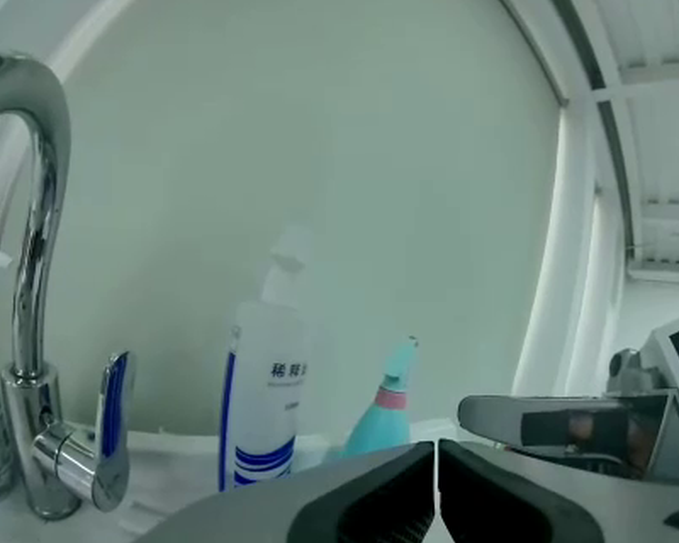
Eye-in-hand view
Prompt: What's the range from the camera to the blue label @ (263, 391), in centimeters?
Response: around 17 cm

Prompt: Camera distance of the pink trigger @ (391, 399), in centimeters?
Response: around 22 cm

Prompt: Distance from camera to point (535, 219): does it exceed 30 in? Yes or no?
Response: yes

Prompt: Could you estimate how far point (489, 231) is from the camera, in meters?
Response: around 0.73 m

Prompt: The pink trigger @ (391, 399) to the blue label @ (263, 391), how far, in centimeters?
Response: around 12 cm

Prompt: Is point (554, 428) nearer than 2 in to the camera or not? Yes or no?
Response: no

